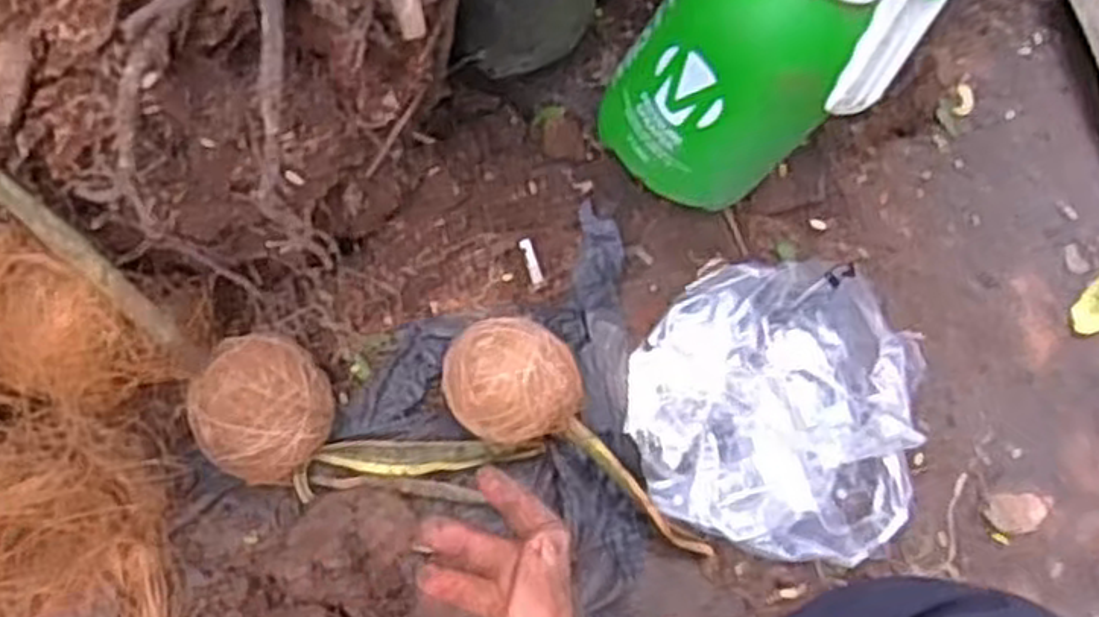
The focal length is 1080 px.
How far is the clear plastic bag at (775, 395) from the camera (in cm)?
71.3
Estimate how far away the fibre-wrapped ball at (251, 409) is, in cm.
65.3
